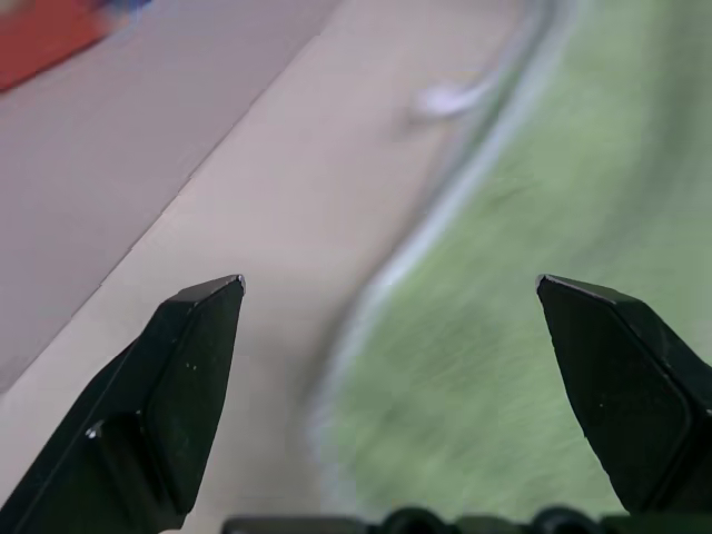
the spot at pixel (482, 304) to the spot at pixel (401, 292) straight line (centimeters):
3.5
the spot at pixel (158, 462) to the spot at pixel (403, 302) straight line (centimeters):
14.0
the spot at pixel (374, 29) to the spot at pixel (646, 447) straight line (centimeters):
31.7
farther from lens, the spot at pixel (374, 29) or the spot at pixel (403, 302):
spot at pixel (374, 29)
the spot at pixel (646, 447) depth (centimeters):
6.8
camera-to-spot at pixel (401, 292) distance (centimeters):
19.7
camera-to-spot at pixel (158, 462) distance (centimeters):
6.4
